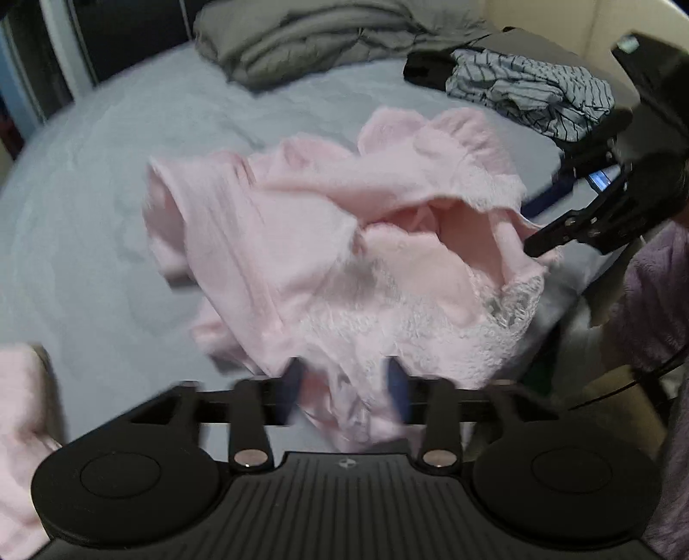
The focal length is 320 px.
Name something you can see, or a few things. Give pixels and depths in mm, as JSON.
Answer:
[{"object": "striped garment", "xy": [529, 95], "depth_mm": 451}, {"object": "folded grey duvet", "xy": [327, 39], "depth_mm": 600}, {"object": "bed", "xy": [87, 181], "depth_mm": 458}]

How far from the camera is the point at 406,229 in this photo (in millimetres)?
268

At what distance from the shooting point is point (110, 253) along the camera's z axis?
351mm

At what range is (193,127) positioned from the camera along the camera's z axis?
51.4 centimetres

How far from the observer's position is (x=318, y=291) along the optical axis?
20.5cm

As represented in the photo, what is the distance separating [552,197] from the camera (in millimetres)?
220

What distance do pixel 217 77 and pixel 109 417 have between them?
0.823 meters

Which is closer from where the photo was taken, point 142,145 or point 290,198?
point 290,198

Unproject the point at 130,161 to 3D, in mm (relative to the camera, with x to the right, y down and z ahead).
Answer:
(-409, -240, 473)

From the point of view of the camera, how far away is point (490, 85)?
1.679 feet

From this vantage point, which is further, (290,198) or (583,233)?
(290,198)

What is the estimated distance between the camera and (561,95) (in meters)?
0.446

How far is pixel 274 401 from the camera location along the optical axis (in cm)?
9.1

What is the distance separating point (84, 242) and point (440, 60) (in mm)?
894

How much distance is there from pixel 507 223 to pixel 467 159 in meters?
0.076

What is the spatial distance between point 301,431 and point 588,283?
0.364 m

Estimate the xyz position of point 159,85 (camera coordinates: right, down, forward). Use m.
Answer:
(-0.572, -0.619, 0.714)

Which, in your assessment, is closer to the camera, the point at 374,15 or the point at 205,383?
the point at 205,383
